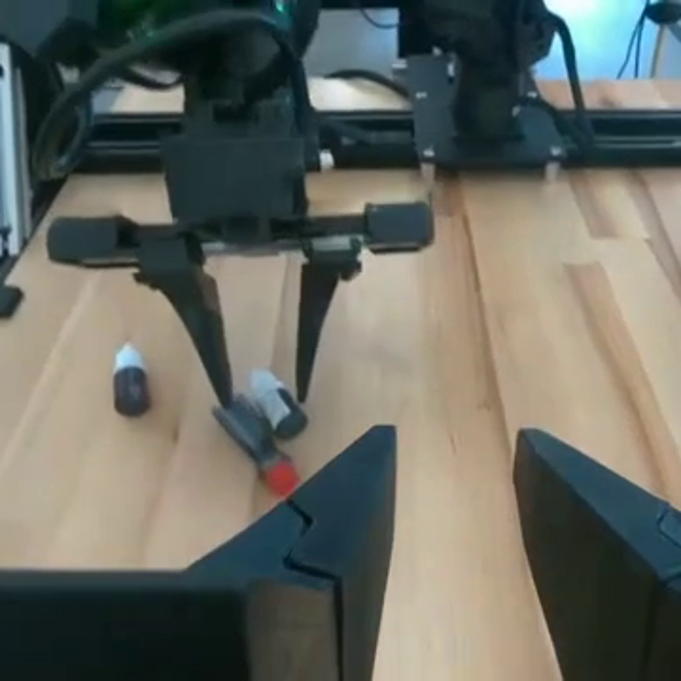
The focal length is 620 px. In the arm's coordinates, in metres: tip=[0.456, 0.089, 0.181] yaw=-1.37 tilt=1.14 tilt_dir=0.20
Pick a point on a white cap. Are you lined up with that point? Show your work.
White cap: at (129, 356)
Going straight down, the gripper lands: below the image
Error right in the image ≈ -0.177 m
Error up in the image ≈ 0.186 m
Image right, in the arm's axes = (cos(yaw), sin(yaw)) = (cos(-1.37), sin(-1.37)) = (0.199, -0.980)
Image up, in the arm's axes = (-sin(yaw), cos(yaw)) = (0.980, 0.199)
Move = error right × image right + error up × image up = -0.177 × (0.199, -0.980) + 0.186 × (0.980, 0.199) = (0.147, 0.210) m
Goal = tip + move = (0.456, 0.089) + (0.147, 0.210) = (0.603, 0.299) m
Distance to move = √(0.147² + 0.210²) = 0.256 m
Lined up (within 0.02 m)? 0.256 ≥ 0.02, so no
